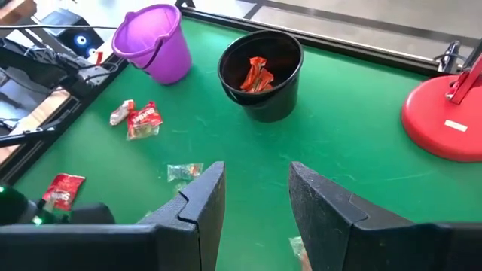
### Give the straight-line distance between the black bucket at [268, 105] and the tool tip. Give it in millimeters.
312

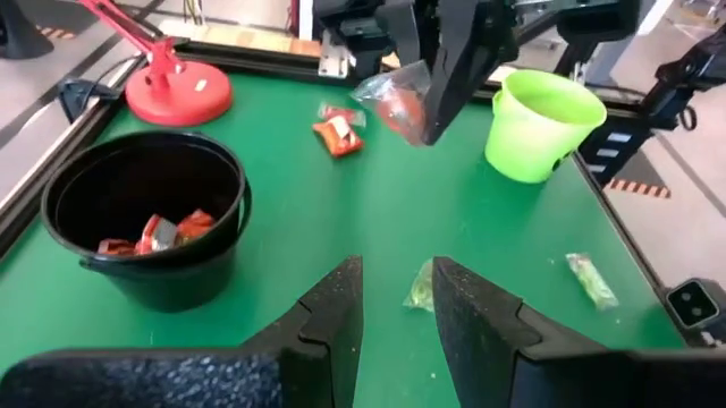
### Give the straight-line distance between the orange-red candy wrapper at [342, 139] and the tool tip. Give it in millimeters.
439

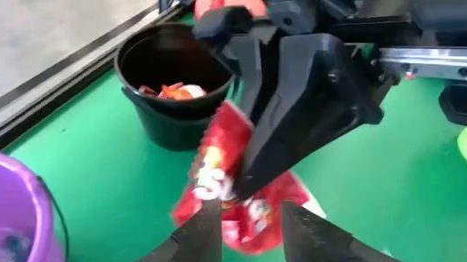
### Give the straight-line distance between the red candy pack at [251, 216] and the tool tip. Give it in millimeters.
42

